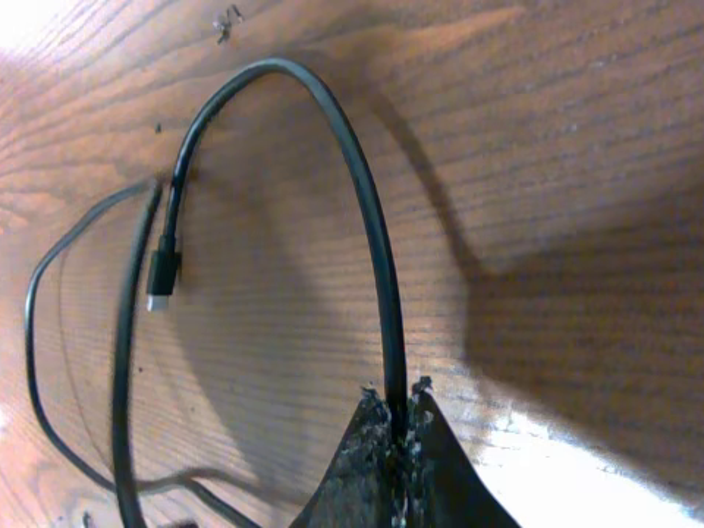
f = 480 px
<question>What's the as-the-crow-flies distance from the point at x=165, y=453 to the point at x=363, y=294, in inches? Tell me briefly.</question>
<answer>The distance of the point at x=165, y=453 from the point at x=363, y=294 is about 6.2 in.</answer>
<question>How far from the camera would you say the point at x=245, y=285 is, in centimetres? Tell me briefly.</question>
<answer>In this image, the depth of the point at x=245, y=285 is roughly 16.8 cm.</answer>
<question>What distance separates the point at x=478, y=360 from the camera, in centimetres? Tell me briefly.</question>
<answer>The point at x=478, y=360 is at a depth of 10.6 cm.</answer>
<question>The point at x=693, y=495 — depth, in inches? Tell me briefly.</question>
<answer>From the viewpoint of this photo, the point at x=693, y=495 is 3.1 in away.</answer>
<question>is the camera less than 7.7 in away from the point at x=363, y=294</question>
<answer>yes</answer>
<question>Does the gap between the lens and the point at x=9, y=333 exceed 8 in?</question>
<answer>yes</answer>
